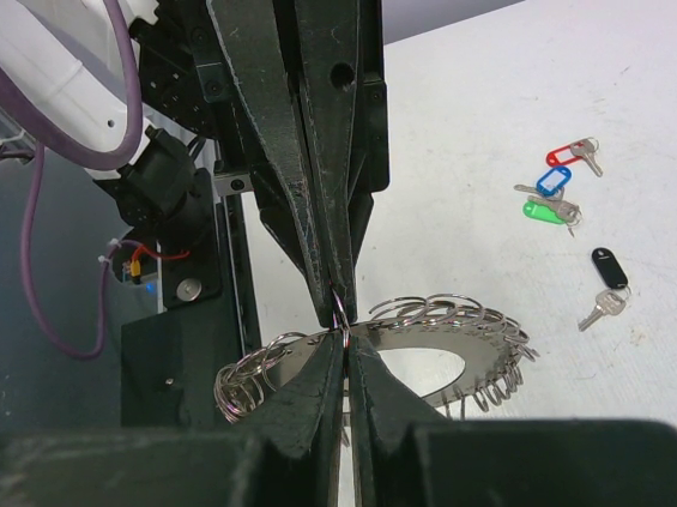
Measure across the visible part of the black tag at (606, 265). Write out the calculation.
Real size ≈ 4.7 cm
Edges: (597, 248), (620, 289)
Apparent size = √((620 − 597)² + (289 − 248)²) = 47 px
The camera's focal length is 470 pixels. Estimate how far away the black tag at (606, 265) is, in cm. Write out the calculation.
Depth = focal length × real size / apparent size = 470 × 4.7 / 47 = 47.0 cm
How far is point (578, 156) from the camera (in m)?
0.535
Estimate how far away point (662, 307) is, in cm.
44.0
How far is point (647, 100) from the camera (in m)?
0.556
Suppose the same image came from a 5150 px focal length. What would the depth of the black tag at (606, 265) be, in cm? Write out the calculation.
Depth = focal length × real size / apparent size = 5150 × 4.7 / 47 = 515.0 cm
